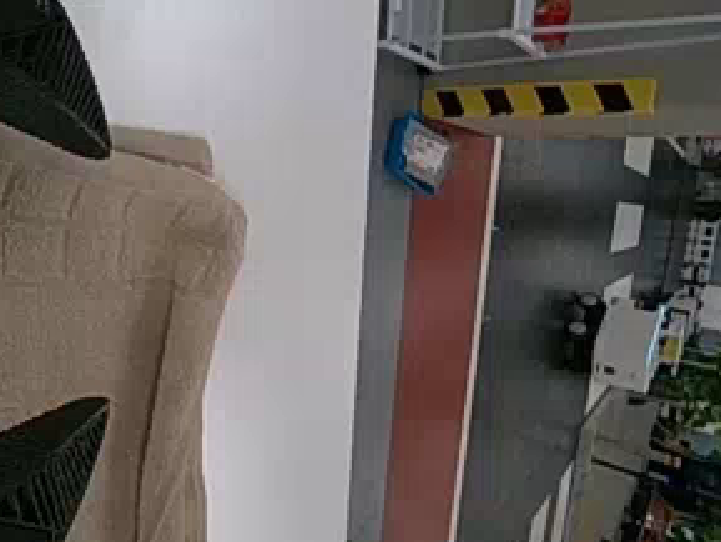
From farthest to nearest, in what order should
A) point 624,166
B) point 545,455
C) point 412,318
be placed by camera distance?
point 624,166 → point 545,455 → point 412,318

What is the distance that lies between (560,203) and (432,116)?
2.28 m

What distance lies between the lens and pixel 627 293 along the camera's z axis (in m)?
7.29

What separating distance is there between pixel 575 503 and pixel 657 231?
15.329 ft

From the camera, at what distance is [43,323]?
0.24 metres

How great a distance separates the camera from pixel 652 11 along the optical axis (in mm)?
1705

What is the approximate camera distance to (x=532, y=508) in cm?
487.3

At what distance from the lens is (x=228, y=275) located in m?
0.33

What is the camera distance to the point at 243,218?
332 mm

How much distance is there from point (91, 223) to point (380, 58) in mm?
1777

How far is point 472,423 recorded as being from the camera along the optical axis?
10.639 ft

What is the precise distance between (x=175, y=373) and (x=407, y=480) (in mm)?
2485

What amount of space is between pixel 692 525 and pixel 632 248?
286.21 inches

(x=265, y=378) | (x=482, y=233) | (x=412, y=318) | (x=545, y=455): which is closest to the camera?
(x=265, y=378)

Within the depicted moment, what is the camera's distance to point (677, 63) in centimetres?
167.8

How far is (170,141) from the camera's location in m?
0.30

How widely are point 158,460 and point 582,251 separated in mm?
5130

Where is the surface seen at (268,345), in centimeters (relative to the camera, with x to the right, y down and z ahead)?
(-7.0, 5.7, 40.4)

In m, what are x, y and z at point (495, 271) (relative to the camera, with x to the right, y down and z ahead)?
(0.759, 0.001, 3.153)

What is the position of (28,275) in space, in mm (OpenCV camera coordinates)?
(-152, 2, 234)

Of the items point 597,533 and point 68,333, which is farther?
point 597,533

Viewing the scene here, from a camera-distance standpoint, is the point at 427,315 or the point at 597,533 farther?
the point at 597,533

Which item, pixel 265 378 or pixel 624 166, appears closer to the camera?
pixel 265 378
